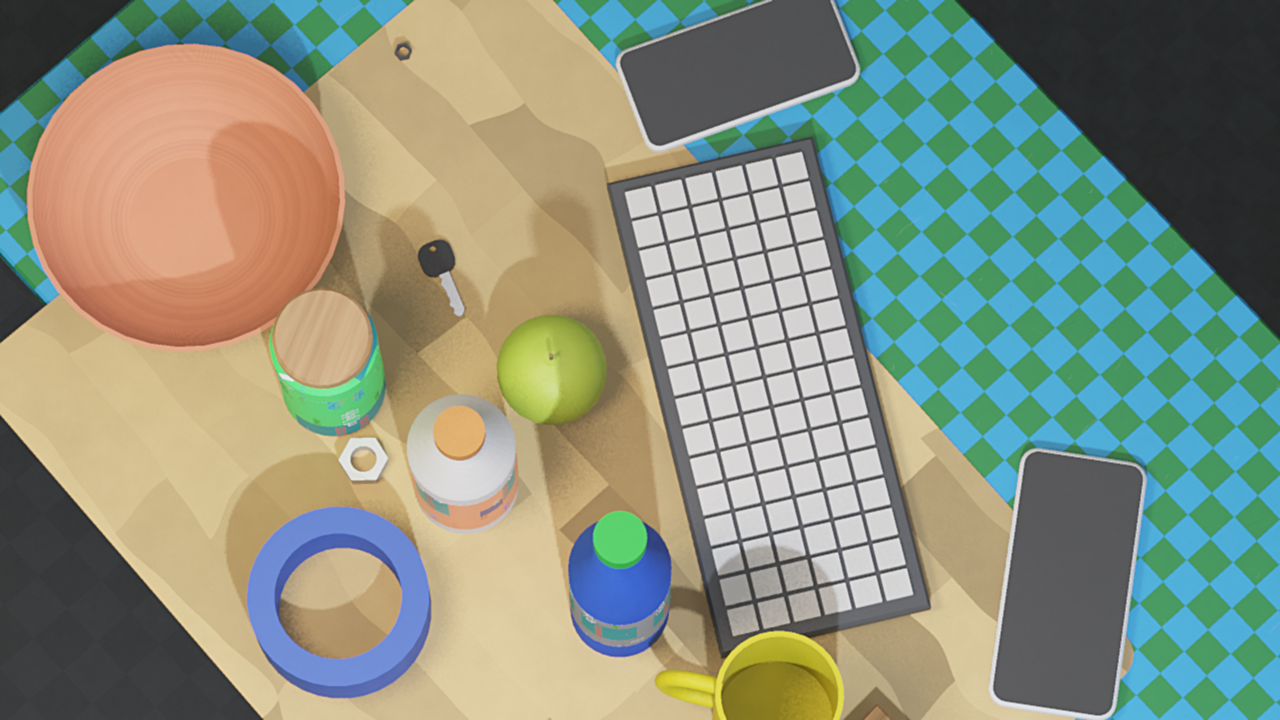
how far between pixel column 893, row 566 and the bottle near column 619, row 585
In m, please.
0.23
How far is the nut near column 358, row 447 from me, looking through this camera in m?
3.17
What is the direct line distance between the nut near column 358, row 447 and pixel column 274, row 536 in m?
0.09
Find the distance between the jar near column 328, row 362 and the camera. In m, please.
3.05
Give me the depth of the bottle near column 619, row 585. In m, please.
2.98
